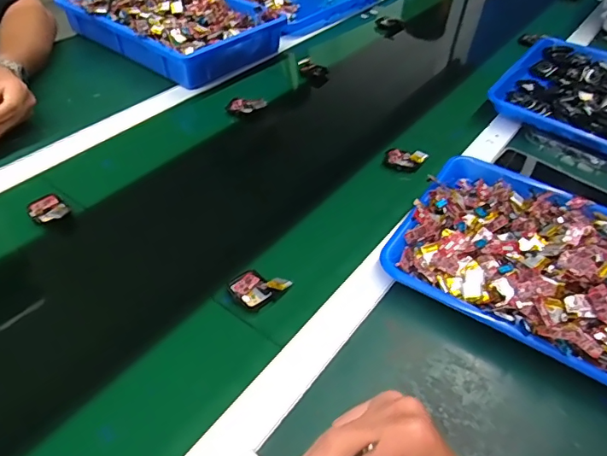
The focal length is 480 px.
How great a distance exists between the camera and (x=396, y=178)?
0.668m

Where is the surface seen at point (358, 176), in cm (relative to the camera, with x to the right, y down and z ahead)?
(8.1, -7.5, 69.8)

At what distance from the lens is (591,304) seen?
0.429 meters

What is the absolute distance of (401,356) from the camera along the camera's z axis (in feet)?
1.501

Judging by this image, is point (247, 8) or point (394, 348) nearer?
point (394, 348)

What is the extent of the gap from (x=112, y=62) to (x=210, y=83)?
7.95 inches

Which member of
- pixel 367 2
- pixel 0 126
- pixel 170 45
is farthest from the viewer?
pixel 367 2

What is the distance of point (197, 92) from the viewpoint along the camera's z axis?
30.39 inches

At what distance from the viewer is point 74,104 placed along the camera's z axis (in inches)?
29.83

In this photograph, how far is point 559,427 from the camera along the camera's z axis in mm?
413

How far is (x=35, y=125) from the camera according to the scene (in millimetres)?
728

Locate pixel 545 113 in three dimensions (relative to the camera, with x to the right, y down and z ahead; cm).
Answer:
(36.0, -17.1, 70.6)

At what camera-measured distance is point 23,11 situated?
775 millimetres

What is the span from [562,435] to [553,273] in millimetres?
141

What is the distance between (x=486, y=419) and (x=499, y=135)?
1.499ft

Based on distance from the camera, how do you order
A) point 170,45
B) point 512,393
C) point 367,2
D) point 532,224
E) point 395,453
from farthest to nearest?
point 367,2 → point 170,45 → point 532,224 → point 512,393 → point 395,453

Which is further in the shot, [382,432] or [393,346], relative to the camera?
[393,346]

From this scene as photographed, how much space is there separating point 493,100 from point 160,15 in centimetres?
58.3

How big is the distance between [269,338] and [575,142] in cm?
52.7

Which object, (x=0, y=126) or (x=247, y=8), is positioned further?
(x=247, y=8)

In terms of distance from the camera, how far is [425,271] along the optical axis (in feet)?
1.619

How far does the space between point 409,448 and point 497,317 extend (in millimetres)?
222

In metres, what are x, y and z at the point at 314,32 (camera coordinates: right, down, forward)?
(0.022, -0.383, 0.939)
